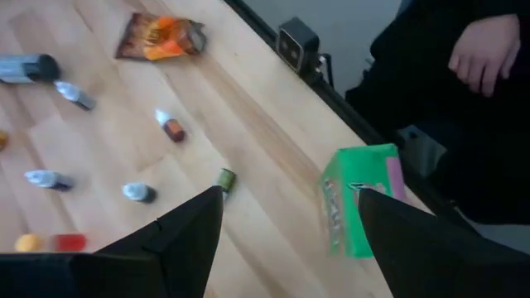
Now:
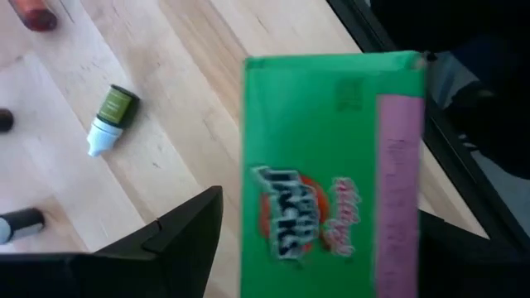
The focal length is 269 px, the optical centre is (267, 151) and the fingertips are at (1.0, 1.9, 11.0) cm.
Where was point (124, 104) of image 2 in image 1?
[230, 178]
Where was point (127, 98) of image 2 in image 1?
[232, 175]
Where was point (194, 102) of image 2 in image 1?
[267, 174]
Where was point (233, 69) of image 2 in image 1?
[288, 154]
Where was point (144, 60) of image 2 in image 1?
[236, 154]
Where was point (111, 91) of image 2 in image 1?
[223, 171]
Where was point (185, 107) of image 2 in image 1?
[262, 177]
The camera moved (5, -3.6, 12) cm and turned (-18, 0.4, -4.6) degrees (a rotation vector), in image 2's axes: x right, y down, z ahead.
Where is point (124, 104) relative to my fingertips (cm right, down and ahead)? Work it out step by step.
In image 1: (230, 178)
Lens distortion: small
Without the rotation = (230, 178) rotated by (18, -0.4, 4.6) degrees = (229, 89)
Parallax in x = 229 − 124 = 105 px
Pixels from centre = 229 − 267 = -38 px
Depth = (focal length × move right − pixels from centre × move ahead) ÷ parallax = (269 × 5 − (-38) × 12) ÷ 105 = (1345 − (-456)) ÷ 105 = 1801 ÷ 105 = 17.2 cm
Right of the camera = (x − centre x) × depth ÷ focal length = (124 − 267) × 17.2 ÷ 269 = -9.1 cm
Down from the camera = (y − centre y) × depth ÷ focal length = (104 − 151) × 17.2 ÷ 269 = -3.0 cm
Offset = (right, down, depth) − fingertips = (-9.1, -3.0, 17.2) − (1.0, 1.9, 11.0) = (-10.1, -4.9, 6.2) cm
If I closed now, would that point be between the fingertips? no
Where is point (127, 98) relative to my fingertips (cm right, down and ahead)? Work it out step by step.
In image 1: (232, 175)
Lens distortion: small
Without the rotation = (232, 175) rotated by (18, -0.4, 4.6) degrees = (231, 86)
Parallax in x = 231 − 127 = 104 px
Pixels from centre = 231 − 267 = -36 px
Depth = (focal length × move right − pixels from centre × move ahead) ÷ parallax = (269 × 5 − (-36) × 12) ÷ 104 = (1345 − (-432)) ÷ 104 = 1777 ÷ 104 = 17.1 cm
Right of the camera = (x − centre x) × depth ÷ focal length = (127 − 267) × 17.1 ÷ 269 = -8.9 cm
Down from the camera = (y − centre y) × depth ÷ focal length = (98 − 151) × 17.1 ÷ 269 = -3.4 cm
Offset = (right, down, depth) − fingertips = (-8.9, -3.4, 17.1) − (1.0, 1.9, 11.0) = (-9.9, -5.3, 6.1) cm
If I closed now, would that point be between the fingertips? no
